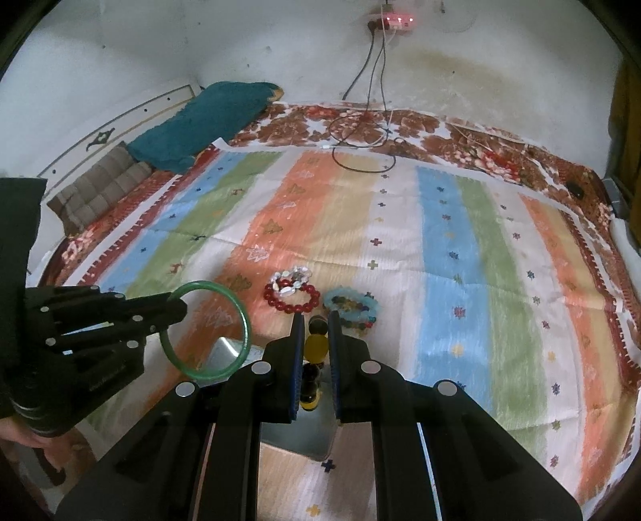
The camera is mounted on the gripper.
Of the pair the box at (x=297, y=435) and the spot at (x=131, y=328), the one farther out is the box at (x=297, y=435).
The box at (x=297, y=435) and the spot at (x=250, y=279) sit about two hundred thirty-four millimetres from each other.
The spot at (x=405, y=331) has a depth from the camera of three hundred millimetres.
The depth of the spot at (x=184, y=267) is three hundred eighty-five millimetres.
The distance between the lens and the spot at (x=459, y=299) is three hundred twenty-three millimetres.
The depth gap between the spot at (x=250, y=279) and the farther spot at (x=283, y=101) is five hundred forty-eight millimetres.
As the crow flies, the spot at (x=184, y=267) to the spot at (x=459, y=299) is four hundred fifty-two millimetres.
